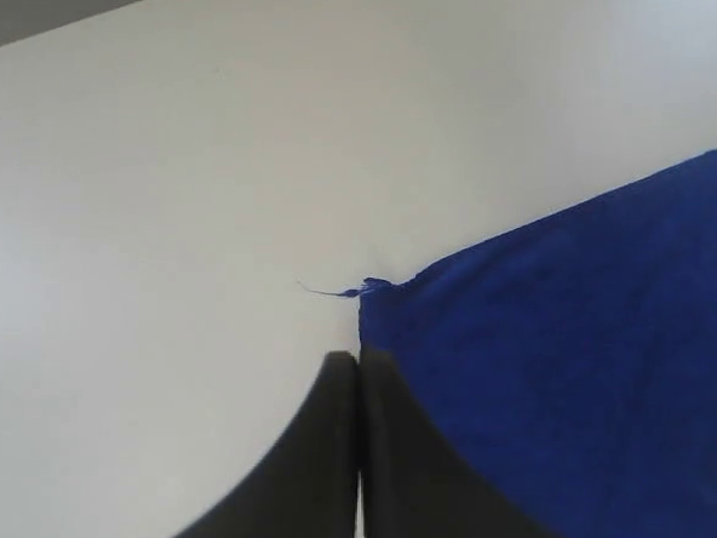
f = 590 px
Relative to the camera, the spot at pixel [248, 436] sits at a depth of 0.331 meters.
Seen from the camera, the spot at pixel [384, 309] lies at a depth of 0.345 meters.
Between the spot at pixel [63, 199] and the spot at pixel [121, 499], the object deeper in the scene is the spot at pixel [63, 199].
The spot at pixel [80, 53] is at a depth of 0.426 meters.
